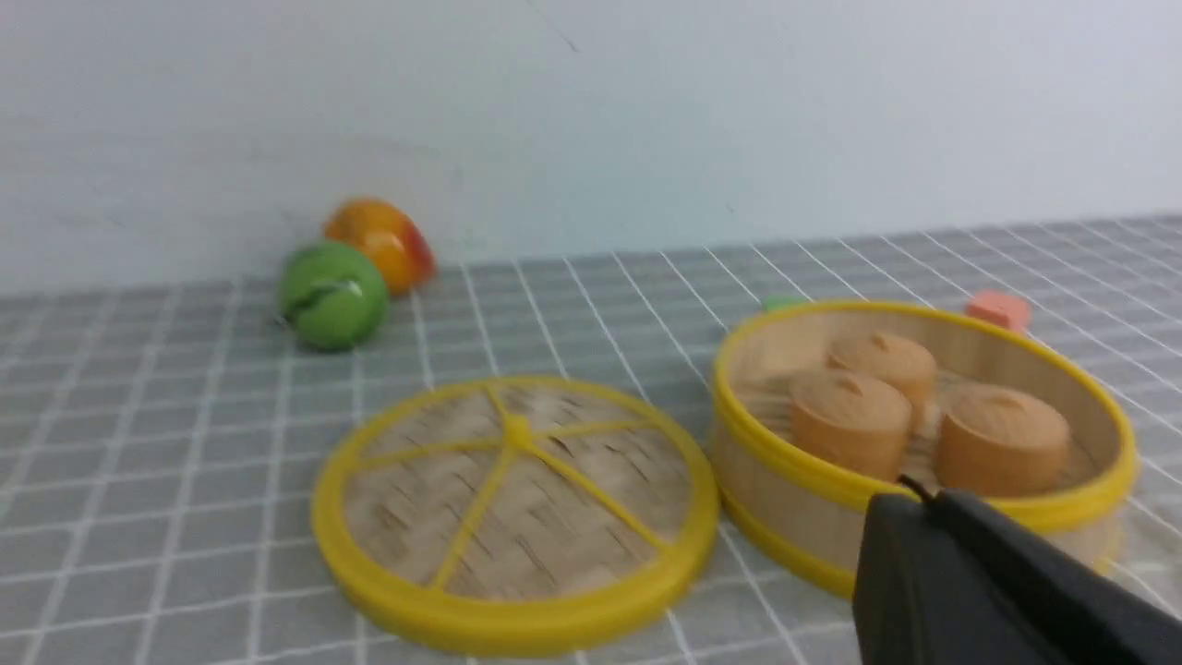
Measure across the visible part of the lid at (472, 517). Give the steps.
Physical size ≈ 20.6 cm
Opposite edges: (313, 517), (717, 517)
Apparent size = 717 - 313 = 404 px
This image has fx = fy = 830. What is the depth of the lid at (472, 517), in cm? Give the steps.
Depth = focal length · physical size / apparent size = 830 · 20.6 / 404 = 42.3 cm
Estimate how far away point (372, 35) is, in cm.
66.4
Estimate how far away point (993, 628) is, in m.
0.079
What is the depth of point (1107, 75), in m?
0.849
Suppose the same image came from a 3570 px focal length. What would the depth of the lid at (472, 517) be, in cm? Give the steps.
Depth = focal length · physical size / apparent size = 3570 · 20.6 / 404 = 182.0 cm
